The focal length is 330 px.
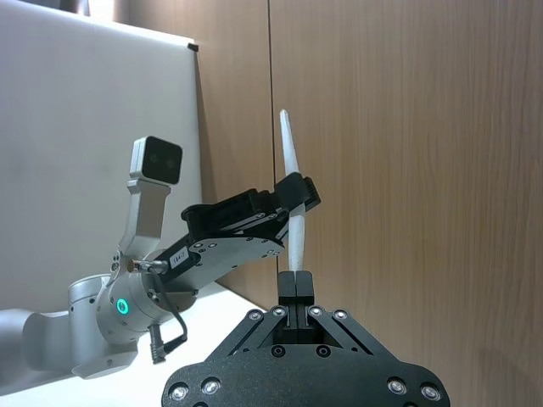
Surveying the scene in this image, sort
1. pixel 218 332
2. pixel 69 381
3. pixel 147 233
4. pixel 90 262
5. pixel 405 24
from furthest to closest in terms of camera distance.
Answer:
pixel 90 262, pixel 218 332, pixel 69 381, pixel 405 24, pixel 147 233

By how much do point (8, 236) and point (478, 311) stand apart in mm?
858

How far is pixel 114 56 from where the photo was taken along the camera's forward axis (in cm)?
79.0

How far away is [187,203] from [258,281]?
0.327 metres

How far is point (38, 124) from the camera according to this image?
27.93 inches

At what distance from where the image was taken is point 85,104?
2.499 ft

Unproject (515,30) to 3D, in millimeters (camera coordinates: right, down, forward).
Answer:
(246, -175, 335)

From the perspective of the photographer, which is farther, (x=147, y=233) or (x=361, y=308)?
(x=361, y=308)

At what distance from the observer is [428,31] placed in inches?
16.03

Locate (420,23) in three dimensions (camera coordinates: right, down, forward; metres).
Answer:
(0.184, -0.226, 0.413)

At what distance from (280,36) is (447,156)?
39.9cm

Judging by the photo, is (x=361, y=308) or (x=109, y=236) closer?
(x=361, y=308)

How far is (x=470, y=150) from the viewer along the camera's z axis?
38.0 centimetres

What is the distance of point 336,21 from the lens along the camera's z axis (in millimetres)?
520

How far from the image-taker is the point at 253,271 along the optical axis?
2.611ft

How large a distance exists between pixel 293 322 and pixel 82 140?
2.608 ft

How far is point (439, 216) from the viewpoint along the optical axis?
418mm
